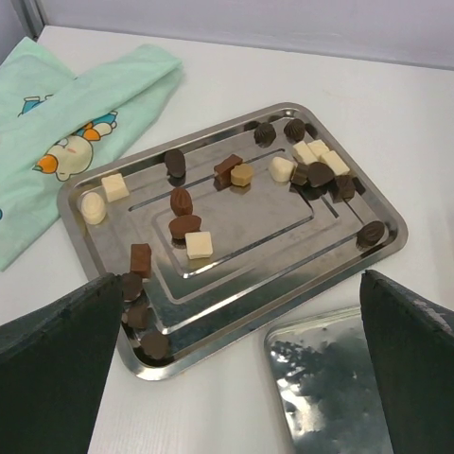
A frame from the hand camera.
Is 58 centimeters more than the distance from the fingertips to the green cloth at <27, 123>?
yes
